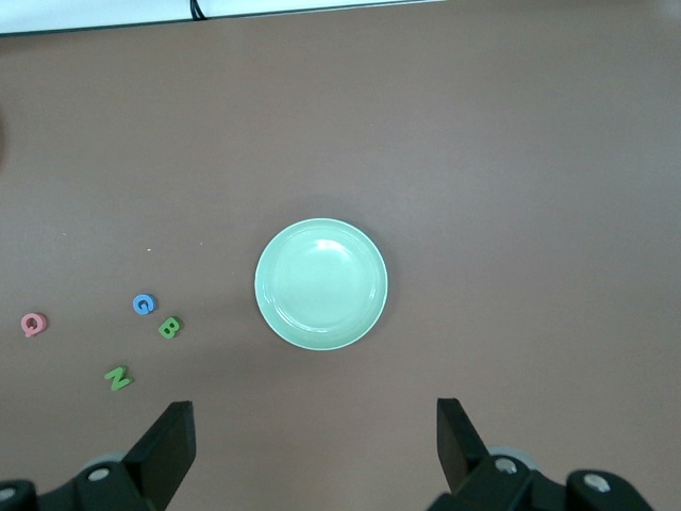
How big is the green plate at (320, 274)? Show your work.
Actual span ≈ 19.7 cm
Edges: (321, 218), (321, 349)
Span in pixels = 349 - 218 = 131 px
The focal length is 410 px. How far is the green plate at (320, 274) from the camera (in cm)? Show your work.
Depth = focal length · actual span / span in pixels = 410 · 19.7 / 131 = 61.7 cm
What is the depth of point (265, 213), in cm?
63.3
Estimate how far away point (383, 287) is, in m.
0.618
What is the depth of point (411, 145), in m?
0.629
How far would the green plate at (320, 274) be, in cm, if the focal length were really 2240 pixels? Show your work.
Depth = focal length · actual span / span in pixels = 2240 · 19.7 / 131 = 336.9 cm
